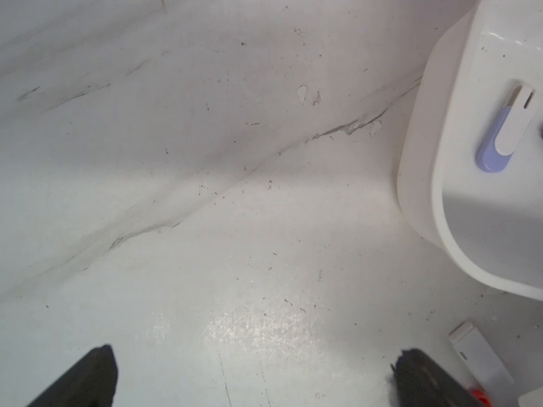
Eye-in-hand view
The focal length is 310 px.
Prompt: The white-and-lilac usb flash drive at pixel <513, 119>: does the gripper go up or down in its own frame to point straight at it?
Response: up

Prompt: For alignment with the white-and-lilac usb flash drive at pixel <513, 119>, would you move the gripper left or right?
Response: right

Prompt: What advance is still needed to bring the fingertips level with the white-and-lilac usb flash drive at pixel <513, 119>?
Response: approximately 0.14 m

